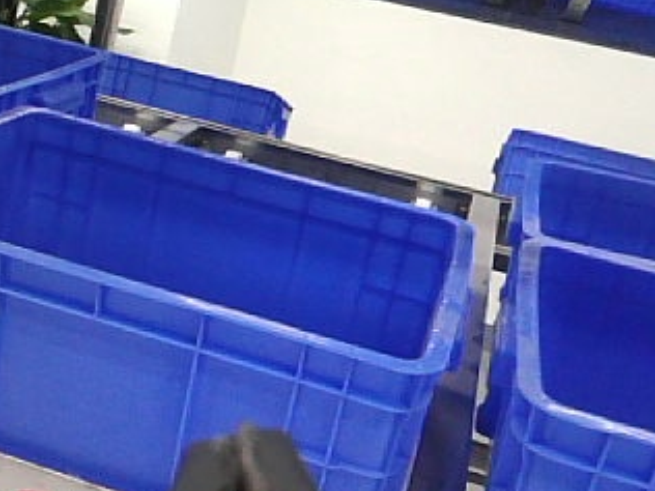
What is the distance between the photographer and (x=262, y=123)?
2.26 metres

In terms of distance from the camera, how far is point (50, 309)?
24.98 inches

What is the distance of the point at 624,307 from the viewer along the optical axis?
2.926 ft

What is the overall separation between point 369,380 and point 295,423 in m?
0.06

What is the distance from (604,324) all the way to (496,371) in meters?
0.22

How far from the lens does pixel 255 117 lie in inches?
89.22

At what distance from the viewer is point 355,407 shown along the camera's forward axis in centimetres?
61.6

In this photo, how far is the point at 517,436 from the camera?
0.61 metres

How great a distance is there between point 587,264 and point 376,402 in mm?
342

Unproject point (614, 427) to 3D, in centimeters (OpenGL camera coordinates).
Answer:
(15.8, -10.1, -59.2)

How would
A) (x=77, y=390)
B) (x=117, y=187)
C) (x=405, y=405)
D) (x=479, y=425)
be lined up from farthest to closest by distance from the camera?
(x=117, y=187), (x=479, y=425), (x=77, y=390), (x=405, y=405)

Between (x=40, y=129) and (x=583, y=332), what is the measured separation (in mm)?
516

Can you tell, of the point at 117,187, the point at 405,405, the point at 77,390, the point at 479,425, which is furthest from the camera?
the point at 117,187

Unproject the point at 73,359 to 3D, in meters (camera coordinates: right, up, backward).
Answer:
(-0.163, -0.073, -0.644)

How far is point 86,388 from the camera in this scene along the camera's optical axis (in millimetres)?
650

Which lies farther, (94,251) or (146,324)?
(94,251)

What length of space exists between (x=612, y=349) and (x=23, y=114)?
0.56m

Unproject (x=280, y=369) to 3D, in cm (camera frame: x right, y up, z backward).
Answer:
(-2.8, -7.5, -61.7)

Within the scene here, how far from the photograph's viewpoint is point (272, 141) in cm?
164.1

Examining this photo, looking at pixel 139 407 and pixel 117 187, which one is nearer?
pixel 139 407

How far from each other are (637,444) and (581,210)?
24.26 inches

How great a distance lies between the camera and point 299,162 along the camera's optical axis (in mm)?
1593
